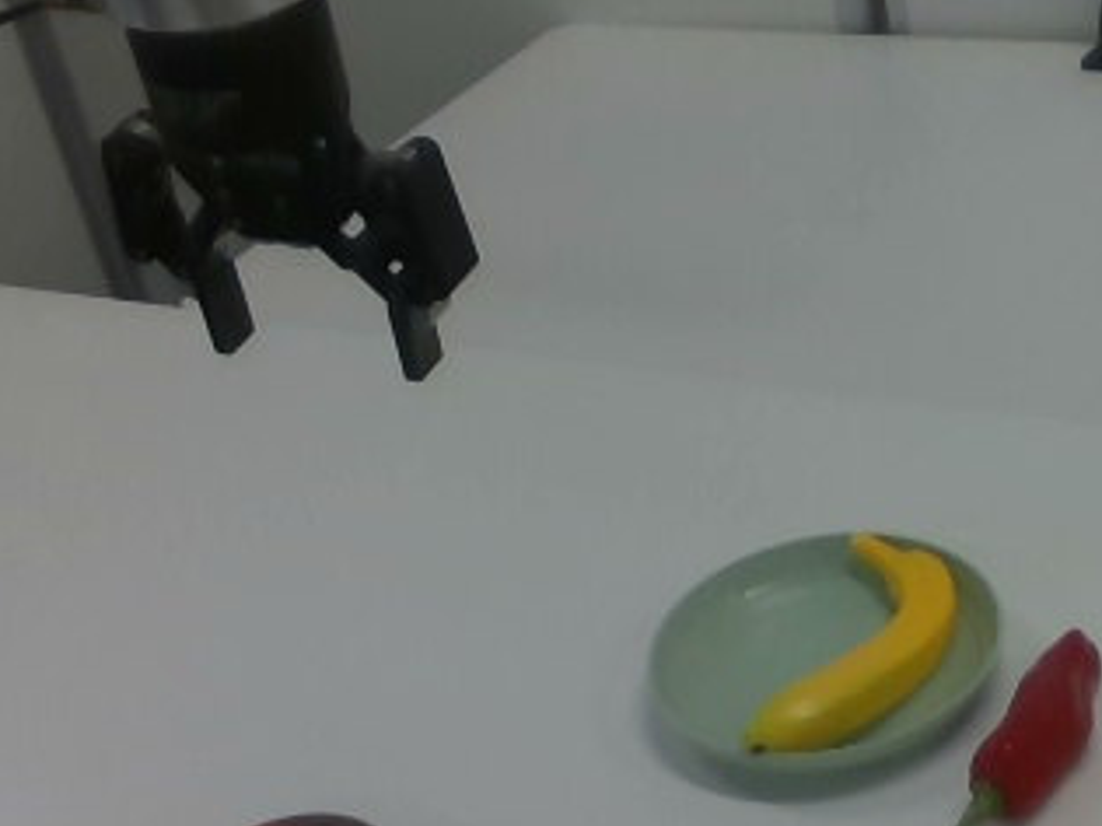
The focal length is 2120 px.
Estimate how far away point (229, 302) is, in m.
0.91
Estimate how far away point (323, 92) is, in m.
0.81
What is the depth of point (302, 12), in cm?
80.0
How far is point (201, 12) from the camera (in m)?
0.76
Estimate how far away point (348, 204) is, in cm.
83.9
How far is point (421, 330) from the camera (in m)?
0.87
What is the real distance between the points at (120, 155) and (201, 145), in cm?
7.0
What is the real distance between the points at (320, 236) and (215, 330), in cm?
9.3
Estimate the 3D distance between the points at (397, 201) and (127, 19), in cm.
11.7
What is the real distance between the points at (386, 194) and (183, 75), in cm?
8.6
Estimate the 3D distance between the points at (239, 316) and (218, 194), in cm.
8.5
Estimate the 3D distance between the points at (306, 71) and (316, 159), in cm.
3.8
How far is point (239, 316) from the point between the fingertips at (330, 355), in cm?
4.6
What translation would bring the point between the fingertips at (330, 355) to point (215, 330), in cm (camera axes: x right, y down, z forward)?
-4.9, -1.0, -0.1
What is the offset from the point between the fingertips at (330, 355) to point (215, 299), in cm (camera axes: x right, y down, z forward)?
-4.7, -2.3, -0.8
